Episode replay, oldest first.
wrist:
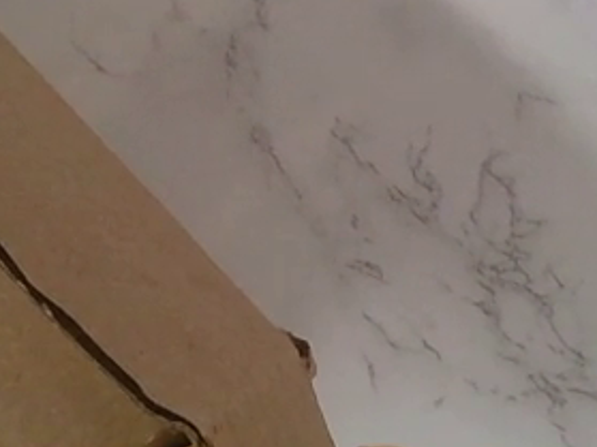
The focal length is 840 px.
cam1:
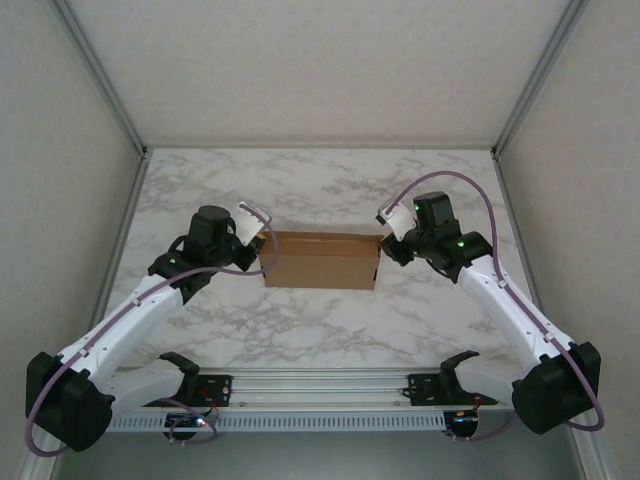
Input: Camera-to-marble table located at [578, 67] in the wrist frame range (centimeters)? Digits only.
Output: 30.8
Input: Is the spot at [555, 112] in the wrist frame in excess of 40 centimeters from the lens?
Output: nope
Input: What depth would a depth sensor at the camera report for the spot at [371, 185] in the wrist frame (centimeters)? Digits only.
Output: 29.2
